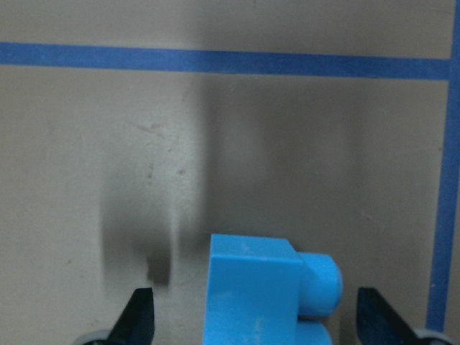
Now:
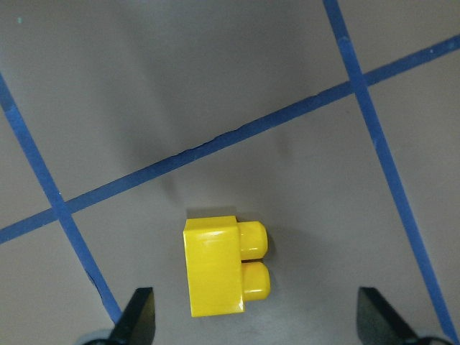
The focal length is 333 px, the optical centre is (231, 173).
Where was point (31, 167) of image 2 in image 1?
out of view
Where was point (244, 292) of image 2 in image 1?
out of view
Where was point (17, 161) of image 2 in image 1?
out of view
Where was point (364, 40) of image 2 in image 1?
out of view
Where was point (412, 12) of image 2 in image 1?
out of view
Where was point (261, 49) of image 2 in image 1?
out of view
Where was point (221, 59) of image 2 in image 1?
out of view
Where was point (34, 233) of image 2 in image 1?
out of view
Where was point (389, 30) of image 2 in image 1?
out of view
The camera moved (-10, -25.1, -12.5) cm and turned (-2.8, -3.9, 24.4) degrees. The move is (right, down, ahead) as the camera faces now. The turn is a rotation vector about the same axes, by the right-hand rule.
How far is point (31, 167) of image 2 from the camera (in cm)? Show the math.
Same point in image 1: out of view, so can't triangulate
Estimated depth ≈ 24.0 cm
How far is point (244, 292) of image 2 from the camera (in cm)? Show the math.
Same point in image 1: out of view, so can't triangulate
Estimated depth ≈ 22.9 cm
